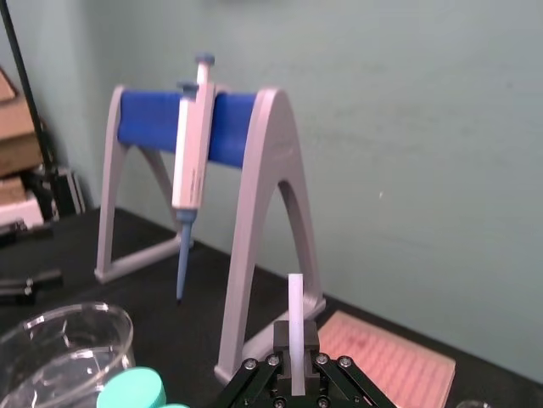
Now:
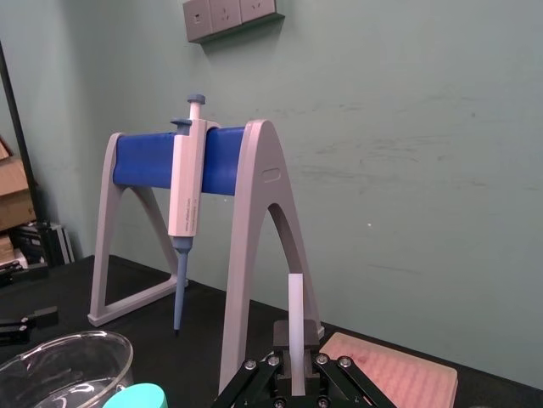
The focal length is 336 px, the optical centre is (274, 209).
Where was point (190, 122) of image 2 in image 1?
[197, 87]
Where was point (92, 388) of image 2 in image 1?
[93, 356]
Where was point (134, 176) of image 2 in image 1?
[139, 136]
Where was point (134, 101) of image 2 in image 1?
[142, 45]
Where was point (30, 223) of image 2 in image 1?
[40, 166]
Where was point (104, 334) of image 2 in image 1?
[106, 308]
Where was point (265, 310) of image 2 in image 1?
[270, 278]
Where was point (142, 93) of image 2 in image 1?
[150, 36]
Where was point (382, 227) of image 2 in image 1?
[393, 198]
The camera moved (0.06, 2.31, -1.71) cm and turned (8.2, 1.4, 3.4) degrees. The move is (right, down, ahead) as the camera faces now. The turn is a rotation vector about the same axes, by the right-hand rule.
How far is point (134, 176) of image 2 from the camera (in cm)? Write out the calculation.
Match in image 1: (139, 136)
Lens distortion: small
With the camera's turn undone = (139, 136) rotated by (-8.2, -1.4, -3.4) degrees = (129, 193)
Parallax in y = 193 - 176 = 17 px
Pixels from centre = 193 - 209 = -16 px
Depth = (focal length * move down - pixels from centre * move ahead) / parallax = (336 * 2.31 - (-16) * (-1.71)) / 17 = (776.16 - 27.36) / 17 = 748.8 / 17 = 44.0 cm
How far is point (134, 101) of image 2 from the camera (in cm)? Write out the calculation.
Match in image 1: (142, 45)
Lens distortion: small
With the camera's turn undone = (142, 45) rotated by (-8.2, -1.4, -3.4) degrees = (132, 107)
Parallax in y = 107 - 101 = 6 px, too small to triangulate
Depth by eye ~ 101.6 cm
